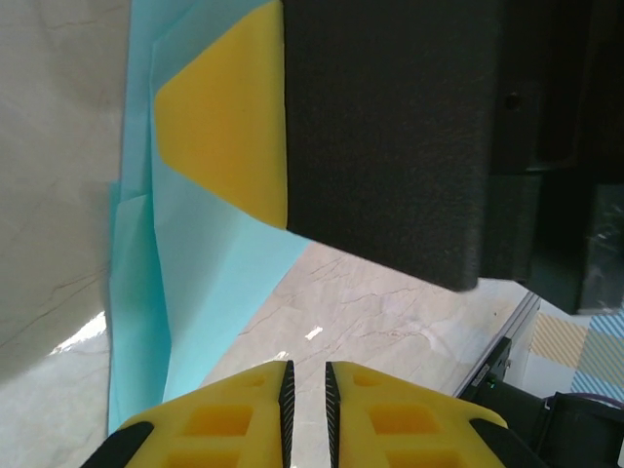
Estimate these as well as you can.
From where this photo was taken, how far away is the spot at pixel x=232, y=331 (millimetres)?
136 mm
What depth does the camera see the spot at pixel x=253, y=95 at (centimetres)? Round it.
6 cm
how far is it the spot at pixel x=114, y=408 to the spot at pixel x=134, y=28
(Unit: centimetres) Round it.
10 cm
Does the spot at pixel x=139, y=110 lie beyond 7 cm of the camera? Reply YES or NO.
YES
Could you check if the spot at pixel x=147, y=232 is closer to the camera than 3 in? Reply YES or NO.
NO
